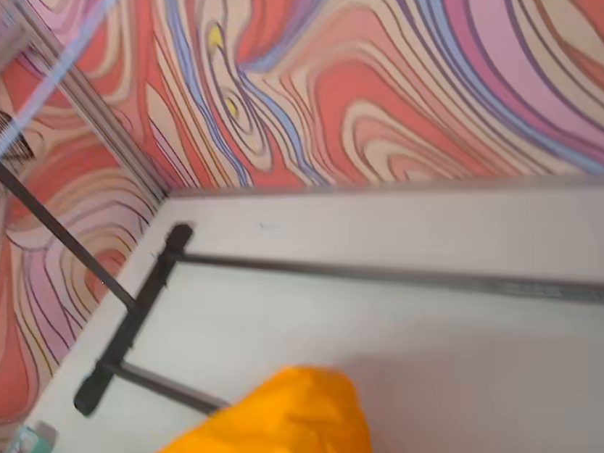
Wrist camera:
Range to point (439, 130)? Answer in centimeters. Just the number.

62.1

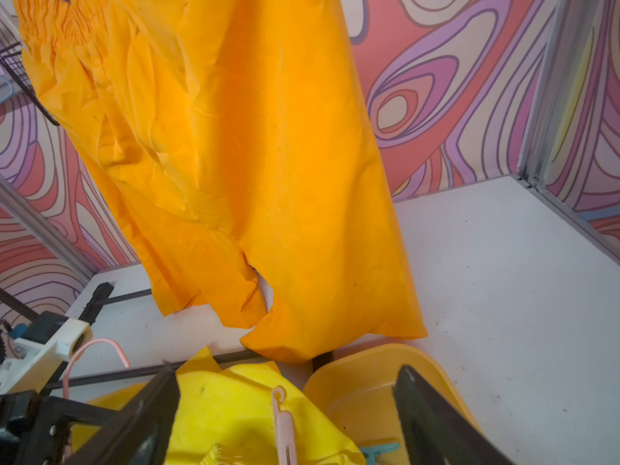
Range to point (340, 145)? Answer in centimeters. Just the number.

17.4

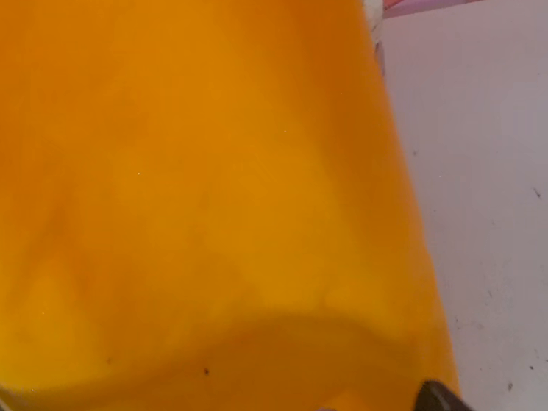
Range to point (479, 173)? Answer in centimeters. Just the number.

35.2

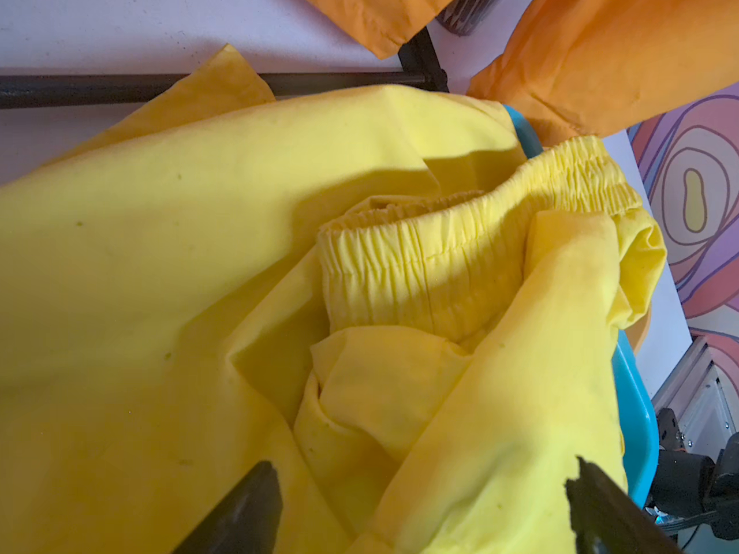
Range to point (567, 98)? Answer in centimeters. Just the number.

24.3

